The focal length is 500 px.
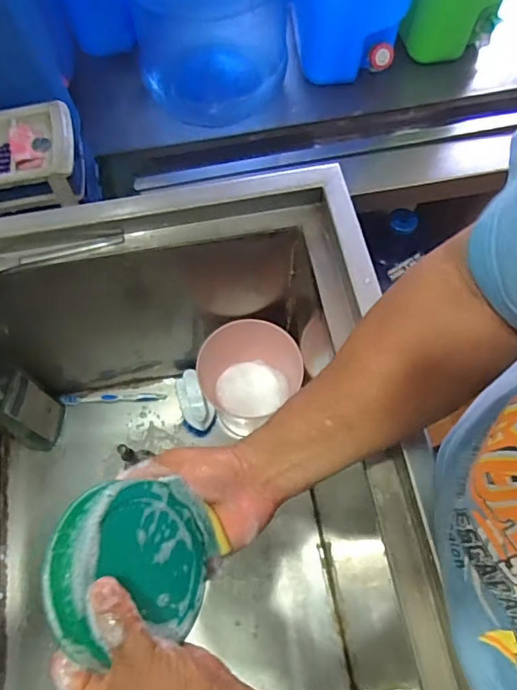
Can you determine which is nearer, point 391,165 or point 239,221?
point 239,221

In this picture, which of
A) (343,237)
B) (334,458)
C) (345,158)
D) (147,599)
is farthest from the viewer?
(345,158)

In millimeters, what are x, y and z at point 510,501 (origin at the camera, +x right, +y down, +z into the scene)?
(135, 84, 271)

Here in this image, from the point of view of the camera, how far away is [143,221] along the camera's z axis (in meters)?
0.55

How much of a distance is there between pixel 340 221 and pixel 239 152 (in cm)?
47.4

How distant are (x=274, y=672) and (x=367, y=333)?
0.59 m

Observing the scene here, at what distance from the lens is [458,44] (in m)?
0.95

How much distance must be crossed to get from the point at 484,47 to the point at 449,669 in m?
1.01

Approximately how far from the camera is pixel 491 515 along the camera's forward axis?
28.8 centimetres

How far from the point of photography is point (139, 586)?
321 millimetres

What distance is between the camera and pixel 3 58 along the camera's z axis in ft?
2.21

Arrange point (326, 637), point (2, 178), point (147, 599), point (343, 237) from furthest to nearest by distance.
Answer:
point (326, 637), point (2, 178), point (343, 237), point (147, 599)

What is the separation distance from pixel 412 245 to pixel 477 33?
377 mm

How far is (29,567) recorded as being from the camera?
76.6 cm

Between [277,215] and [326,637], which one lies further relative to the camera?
[326,637]

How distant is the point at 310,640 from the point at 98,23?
1.07 meters

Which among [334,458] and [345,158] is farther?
[345,158]

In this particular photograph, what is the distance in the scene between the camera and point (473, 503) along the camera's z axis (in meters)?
0.29

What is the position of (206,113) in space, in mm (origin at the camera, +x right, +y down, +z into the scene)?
(-92, -404, 880)

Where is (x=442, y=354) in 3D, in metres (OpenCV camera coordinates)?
(0.123, 0.007, 0.341)

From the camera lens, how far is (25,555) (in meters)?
0.77

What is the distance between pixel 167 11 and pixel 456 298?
64.1 cm

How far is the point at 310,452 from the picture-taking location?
371 millimetres
